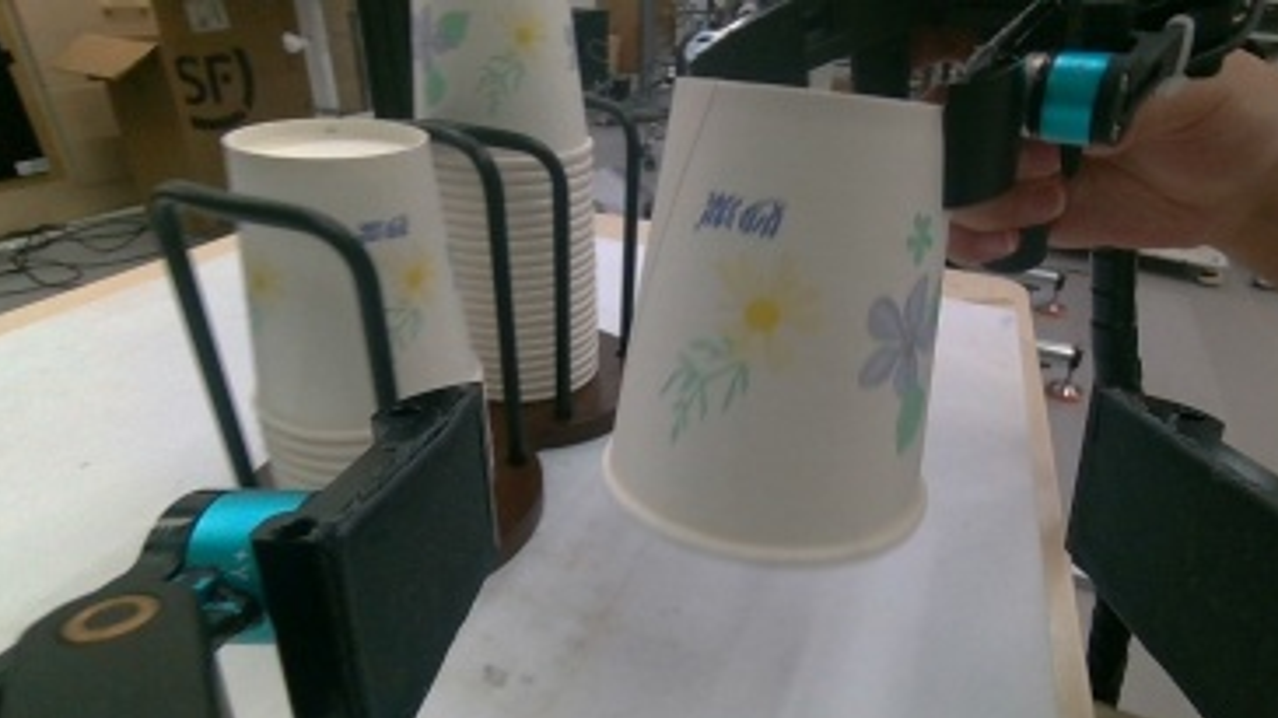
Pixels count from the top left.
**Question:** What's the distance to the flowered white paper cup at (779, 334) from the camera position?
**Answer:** 132mm

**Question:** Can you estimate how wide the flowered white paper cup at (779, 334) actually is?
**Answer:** 58mm

